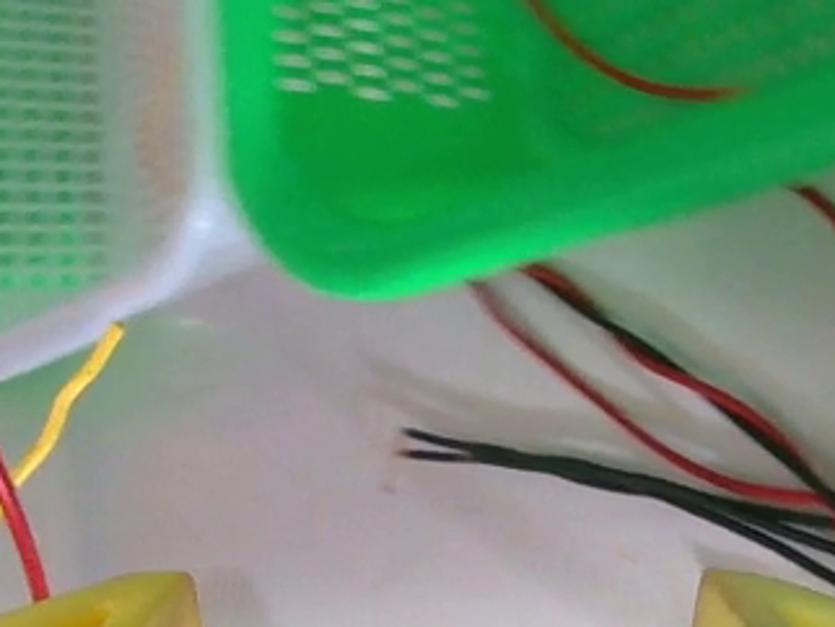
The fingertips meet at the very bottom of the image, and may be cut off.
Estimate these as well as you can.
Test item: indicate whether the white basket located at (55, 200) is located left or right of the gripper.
Left
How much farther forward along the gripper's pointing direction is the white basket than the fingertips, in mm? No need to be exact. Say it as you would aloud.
Three hundred seventy-seven millimetres
